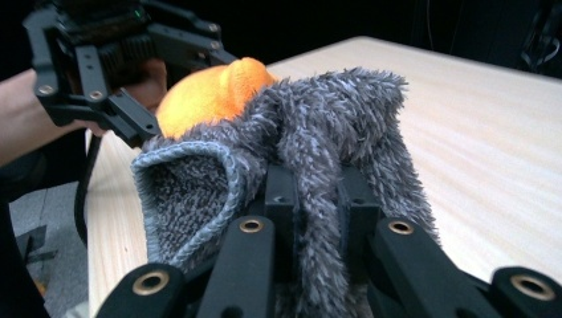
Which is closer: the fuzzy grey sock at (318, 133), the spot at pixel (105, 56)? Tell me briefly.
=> The fuzzy grey sock at (318, 133), I think.
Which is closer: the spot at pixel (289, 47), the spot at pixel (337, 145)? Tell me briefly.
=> The spot at pixel (337, 145), I think.
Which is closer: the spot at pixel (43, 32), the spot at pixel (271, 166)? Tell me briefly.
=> The spot at pixel (271, 166), I think.
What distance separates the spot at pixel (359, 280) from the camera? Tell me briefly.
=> Maybe 0.078 m.
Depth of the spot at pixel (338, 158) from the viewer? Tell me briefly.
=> About 0.090 m from the camera.
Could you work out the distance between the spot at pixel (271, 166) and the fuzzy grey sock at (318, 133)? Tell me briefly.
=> Roughly 0.018 m.
